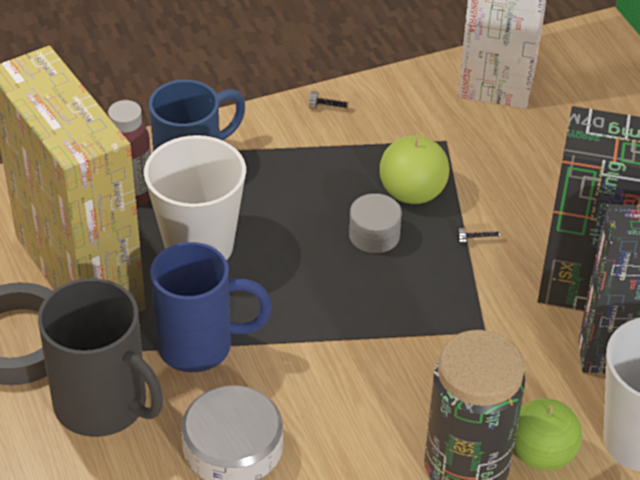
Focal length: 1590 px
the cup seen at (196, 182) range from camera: 150 centimetres.
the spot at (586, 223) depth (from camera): 138 centimetres.
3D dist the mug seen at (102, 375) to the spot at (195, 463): 11 centimetres.
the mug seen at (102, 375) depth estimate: 130 centimetres.
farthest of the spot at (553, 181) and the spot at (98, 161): The spot at (553, 181).
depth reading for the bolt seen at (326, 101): 164 centimetres.
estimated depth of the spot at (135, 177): 152 centimetres.
